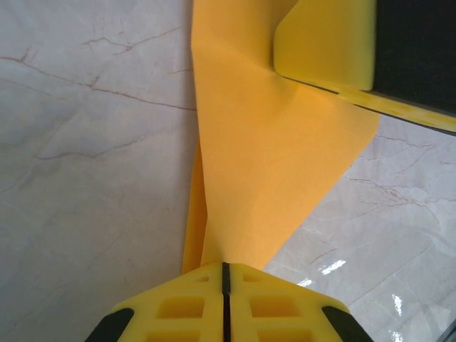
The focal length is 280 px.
**am i left of the orange paper sheet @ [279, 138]**
yep

**From the camera, how far is the orange paper sheet, in inches? Roughly is fine.**
4 inches

